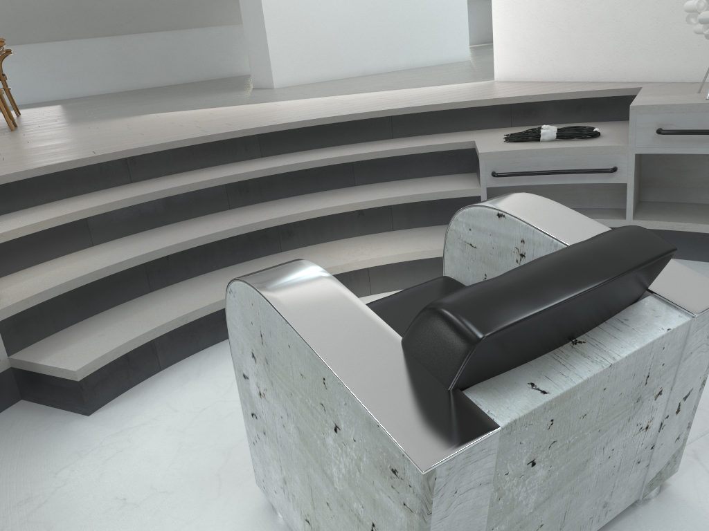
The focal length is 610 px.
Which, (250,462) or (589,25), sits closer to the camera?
(250,462)

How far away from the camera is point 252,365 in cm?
135

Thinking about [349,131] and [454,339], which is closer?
[454,339]

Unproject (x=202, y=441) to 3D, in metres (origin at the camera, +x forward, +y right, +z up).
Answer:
(1.85, -0.46, -0.59)

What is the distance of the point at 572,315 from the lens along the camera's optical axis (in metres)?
0.99

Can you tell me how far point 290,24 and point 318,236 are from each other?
14.1 ft

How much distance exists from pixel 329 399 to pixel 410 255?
5.72ft

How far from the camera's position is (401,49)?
23.8 feet

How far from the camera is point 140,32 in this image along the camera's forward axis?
1053 cm

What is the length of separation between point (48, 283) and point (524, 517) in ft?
6.41

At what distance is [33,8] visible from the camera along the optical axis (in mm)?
9202

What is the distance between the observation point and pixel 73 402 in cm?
207

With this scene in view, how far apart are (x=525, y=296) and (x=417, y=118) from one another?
9.08 ft

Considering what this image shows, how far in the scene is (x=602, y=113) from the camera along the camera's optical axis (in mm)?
3363

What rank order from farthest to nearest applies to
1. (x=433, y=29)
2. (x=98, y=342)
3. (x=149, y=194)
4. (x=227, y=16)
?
1. (x=227, y=16)
2. (x=433, y=29)
3. (x=149, y=194)
4. (x=98, y=342)

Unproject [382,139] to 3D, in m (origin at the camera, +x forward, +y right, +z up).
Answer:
(3.61, 0.16, 0.63)

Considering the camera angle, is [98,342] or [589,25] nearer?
[98,342]

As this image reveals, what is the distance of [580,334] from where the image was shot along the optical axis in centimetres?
110

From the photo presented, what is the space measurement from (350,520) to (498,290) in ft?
1.65

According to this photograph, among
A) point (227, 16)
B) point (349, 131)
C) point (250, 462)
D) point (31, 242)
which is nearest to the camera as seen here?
point (250, 462)

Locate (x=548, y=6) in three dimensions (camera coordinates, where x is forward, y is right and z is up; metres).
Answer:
(3.92, 1.24, 1.54)

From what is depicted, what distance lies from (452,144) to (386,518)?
255 cm

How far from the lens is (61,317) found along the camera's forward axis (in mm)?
2329
